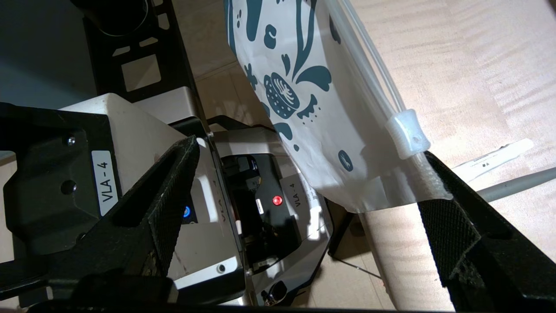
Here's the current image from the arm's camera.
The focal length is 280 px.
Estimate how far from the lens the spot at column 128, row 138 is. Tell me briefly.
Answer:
Maybe 19.8 centimetres.
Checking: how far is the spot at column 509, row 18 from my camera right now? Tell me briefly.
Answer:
Looks like 25.0 centimetres.
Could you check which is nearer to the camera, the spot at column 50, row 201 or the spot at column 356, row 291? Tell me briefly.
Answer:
It looks like the spot at column 50, row 201 is nearer.
